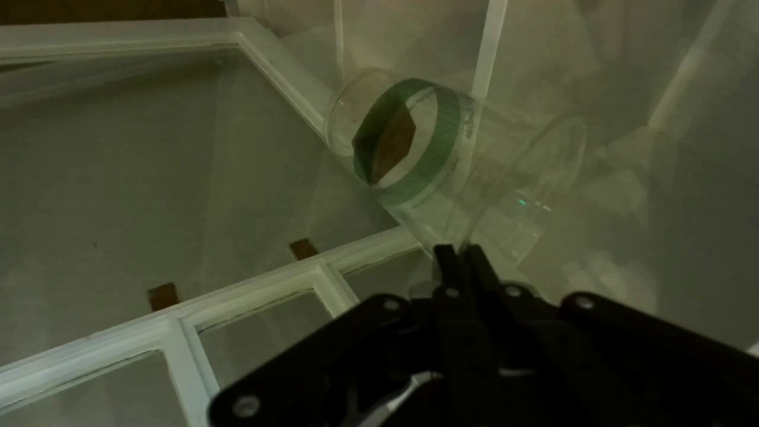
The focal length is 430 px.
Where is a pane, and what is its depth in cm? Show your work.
Position in the image: (249, 340)
Opposite edges: (209, 361), (318, 298)
Size in the image = √((318 - 209)² + (361 - 298)²) = 126 px
Actual size ≈ 10.1 cm
Distance from the camera = focal length · actual size / size in the image = 430 · 10.1 / 126 = 34.5 cm
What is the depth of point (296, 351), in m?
0.10
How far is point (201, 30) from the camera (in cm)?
76.4
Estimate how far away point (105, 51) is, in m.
0.69
